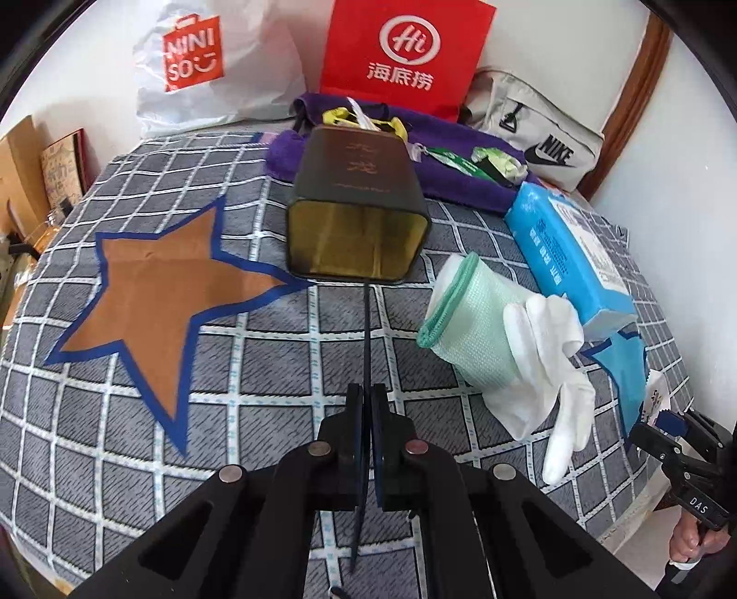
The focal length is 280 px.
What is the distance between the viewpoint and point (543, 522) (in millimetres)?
43

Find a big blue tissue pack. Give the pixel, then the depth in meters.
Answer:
(566, 257), 0.188 meters

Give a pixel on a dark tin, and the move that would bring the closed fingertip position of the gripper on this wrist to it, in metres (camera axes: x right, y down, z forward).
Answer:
(354, 208), offset (-0.004, -0.092, 0.005)

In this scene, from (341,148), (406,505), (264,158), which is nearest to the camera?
(406,505)

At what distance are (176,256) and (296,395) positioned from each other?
0.130 metres

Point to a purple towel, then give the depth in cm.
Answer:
(460,175), 23.7 cm

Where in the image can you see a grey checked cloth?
(137, 460)

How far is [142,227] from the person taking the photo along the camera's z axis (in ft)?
0.559

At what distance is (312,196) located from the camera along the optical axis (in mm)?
131

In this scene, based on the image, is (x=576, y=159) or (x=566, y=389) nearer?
(x=566, y=389)

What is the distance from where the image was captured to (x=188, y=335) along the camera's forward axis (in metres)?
0.138

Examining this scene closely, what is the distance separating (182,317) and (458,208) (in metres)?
0.263

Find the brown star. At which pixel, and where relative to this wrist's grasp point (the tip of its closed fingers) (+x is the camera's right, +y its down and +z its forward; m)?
(156, 295), offset (-0.133, -0.051, 0.015)

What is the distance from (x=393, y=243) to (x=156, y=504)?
19.3 cm

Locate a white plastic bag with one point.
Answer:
[207,64]

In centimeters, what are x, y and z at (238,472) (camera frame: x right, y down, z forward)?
(-3.3, 4.0, 6.1)

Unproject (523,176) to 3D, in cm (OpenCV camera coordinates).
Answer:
(22.3, -20.1, 31.2)

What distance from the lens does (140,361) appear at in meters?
0.123

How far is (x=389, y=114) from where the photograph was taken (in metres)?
0.335

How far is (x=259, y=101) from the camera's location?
0.265 m

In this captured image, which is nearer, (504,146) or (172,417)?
(172,417)

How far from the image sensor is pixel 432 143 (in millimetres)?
344

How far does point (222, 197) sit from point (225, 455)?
0.201 meters
